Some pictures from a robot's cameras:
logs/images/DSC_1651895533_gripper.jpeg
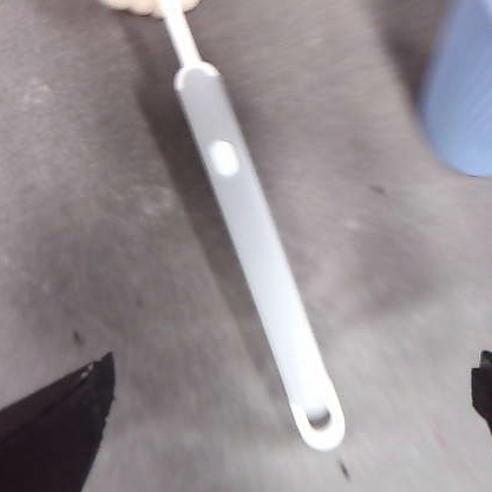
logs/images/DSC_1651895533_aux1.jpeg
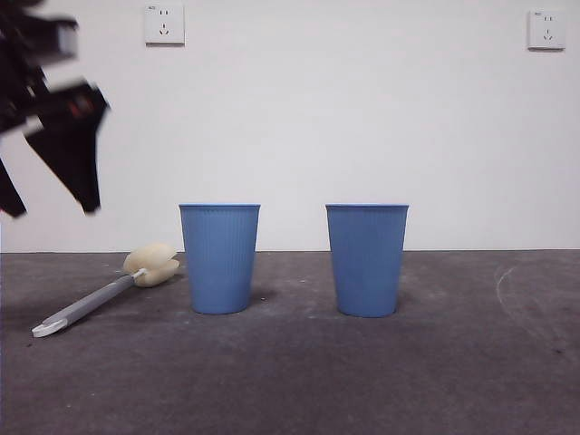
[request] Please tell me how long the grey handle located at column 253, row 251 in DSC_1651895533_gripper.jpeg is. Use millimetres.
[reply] 172 millimeters
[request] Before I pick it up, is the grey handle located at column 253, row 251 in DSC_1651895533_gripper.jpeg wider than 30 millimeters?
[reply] no
